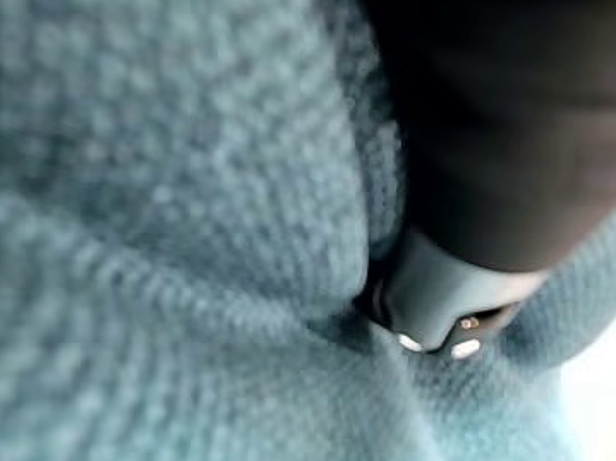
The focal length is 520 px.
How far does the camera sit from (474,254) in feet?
0.25

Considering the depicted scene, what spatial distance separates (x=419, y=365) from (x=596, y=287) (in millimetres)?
32

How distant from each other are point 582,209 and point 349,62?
0.04 m

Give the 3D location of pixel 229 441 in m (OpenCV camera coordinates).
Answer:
(-0.009, 0.024, 0.061)

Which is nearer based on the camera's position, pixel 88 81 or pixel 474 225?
pixel 88 81

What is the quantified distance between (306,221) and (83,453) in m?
0.04

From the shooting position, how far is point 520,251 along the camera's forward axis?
0.07 metres

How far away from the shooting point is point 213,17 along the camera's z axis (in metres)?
0.05

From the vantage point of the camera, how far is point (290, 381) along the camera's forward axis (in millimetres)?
72

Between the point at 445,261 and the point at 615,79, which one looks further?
the point at 445,261

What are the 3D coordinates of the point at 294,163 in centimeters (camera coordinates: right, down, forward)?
(-0.2, -0.8, 6.2)

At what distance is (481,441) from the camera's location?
0.10m

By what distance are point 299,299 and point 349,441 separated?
0.83 inches

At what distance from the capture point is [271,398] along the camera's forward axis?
68mm

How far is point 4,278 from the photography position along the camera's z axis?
5.2 cm

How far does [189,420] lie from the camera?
59 millimetres

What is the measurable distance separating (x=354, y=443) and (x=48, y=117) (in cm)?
5.7

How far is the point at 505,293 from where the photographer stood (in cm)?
7.9

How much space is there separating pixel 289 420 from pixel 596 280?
0.05 m

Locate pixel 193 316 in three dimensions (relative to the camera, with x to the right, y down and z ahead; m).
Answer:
(-0.014, 0.010, 0.064)

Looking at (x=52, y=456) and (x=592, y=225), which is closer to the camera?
(x=52, y=456)
